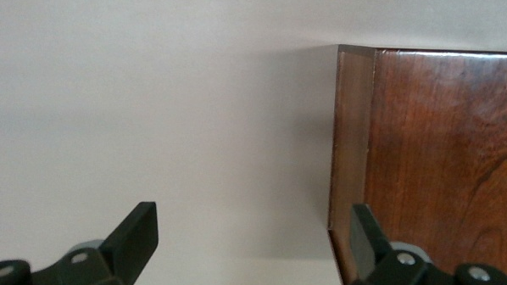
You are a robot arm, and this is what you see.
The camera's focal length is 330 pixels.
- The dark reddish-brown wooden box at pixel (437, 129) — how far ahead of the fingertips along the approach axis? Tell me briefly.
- 200 mm in the pointing direction.
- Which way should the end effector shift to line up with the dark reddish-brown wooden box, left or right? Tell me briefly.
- Easy: right.
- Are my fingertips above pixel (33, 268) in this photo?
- Yes.
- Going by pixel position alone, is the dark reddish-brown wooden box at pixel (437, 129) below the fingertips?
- No.
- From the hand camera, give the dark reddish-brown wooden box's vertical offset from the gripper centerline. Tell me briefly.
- I'd say 9 mm up.
